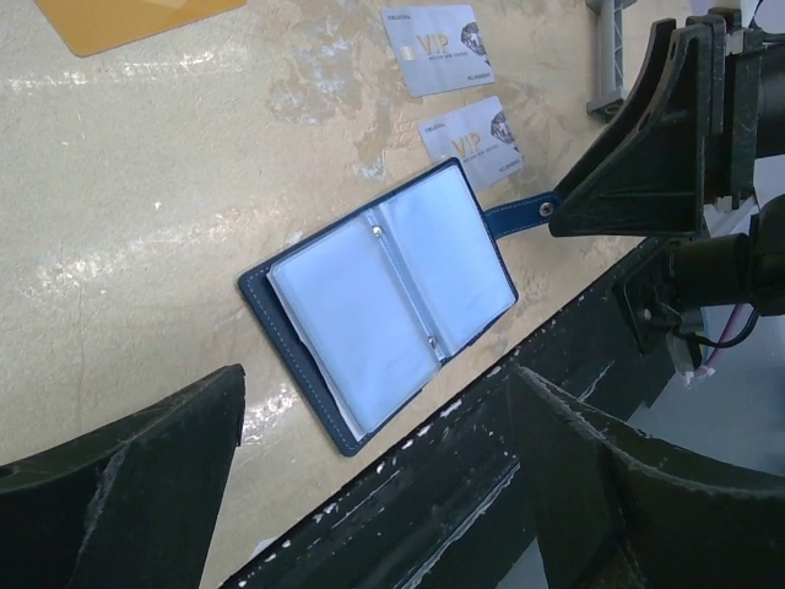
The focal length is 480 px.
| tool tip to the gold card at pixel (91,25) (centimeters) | 18.0 |
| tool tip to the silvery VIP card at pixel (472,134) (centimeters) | 22.2 |
